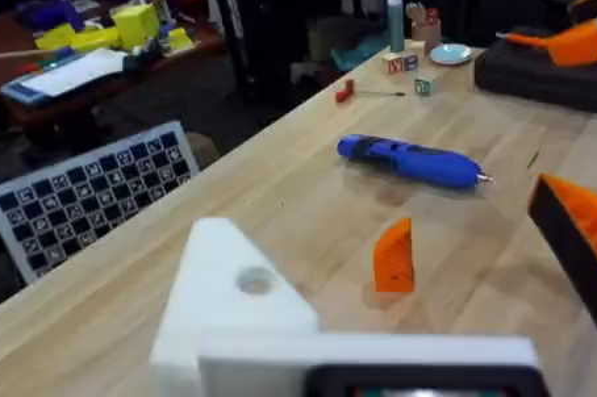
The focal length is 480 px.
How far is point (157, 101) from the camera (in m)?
3.172
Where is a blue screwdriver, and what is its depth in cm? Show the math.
Pixel: (409, 161)
Endpoints: (338, 142), (488, 179)
Apparent size = √((488 - 338)² + (179 - 142)²) = 154 px
True size ≈ 22.0 cm
Distance from the camera = focal length × true size / apparent size = 480 × 22.0 / 154 = 68.6 cm
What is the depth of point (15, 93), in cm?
139.2
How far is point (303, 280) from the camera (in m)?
0.537
